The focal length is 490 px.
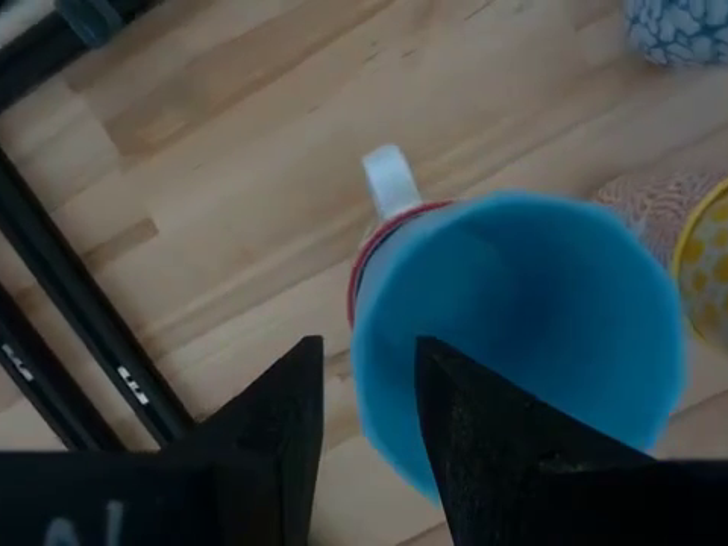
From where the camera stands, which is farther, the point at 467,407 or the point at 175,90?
the point at 175,90

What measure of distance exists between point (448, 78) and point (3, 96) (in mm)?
259

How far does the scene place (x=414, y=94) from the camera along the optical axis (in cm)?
29.2

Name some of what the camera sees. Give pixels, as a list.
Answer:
- patterned mug [390,181]

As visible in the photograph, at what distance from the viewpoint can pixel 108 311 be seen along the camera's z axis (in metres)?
0.307

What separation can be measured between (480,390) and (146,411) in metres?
0.295

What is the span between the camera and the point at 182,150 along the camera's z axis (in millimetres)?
293

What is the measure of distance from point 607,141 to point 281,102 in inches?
7.73

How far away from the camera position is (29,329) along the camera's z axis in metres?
0.308

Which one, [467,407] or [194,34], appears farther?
[194,34]

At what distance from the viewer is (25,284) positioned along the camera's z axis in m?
0.306

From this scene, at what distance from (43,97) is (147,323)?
0.152m

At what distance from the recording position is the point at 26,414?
0.323 metres

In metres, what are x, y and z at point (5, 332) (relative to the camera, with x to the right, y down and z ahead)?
(-0.229, 0.038, 0.297)

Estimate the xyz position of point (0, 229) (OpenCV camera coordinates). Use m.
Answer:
(-0.218, -0.026, 0.279)

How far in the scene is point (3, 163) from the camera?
28.3 cm

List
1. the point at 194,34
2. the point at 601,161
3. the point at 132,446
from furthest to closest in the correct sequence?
the point at 132,446 > the point at 601,161 > the point at 194,34

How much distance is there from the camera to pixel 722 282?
19.5cm
